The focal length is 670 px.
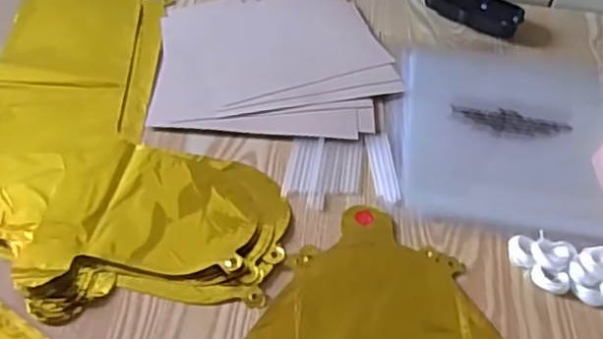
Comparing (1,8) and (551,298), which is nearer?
(551,298)

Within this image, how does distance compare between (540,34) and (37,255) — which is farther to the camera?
(540,34)

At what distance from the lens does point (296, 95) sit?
65.6 cm

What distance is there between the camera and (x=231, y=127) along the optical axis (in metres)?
0.621

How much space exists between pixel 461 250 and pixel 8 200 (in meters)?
0.363

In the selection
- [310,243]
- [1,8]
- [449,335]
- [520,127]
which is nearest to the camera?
[449,335]

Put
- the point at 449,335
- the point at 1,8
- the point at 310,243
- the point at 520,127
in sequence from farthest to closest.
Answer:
the point at 1,8
the point at 520,127
the point at 310,243
the point at 449,335

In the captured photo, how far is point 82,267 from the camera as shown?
0.499m

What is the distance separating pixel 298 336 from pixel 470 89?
0.330 m

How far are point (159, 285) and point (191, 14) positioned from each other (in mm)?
353

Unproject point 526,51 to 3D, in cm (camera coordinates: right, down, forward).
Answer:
(25.4, -13.3, 74.5)

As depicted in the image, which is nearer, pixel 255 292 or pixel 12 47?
pixel 255 292

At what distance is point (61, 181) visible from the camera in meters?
0.554

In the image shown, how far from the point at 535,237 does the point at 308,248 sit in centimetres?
18.8

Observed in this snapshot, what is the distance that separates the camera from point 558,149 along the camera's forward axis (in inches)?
25.03

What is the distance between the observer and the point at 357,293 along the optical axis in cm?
50.4

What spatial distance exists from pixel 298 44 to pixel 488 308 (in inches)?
13.67

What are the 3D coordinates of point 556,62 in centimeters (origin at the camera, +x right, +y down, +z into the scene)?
(28.0, -11.8, 72.7)

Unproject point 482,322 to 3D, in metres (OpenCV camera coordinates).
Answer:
(0.132, 0.112, 0.493)

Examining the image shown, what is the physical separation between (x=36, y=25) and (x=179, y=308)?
1.239 feet

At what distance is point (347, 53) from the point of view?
708mm

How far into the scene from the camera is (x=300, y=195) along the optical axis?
1.863ft

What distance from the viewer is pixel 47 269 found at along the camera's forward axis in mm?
489
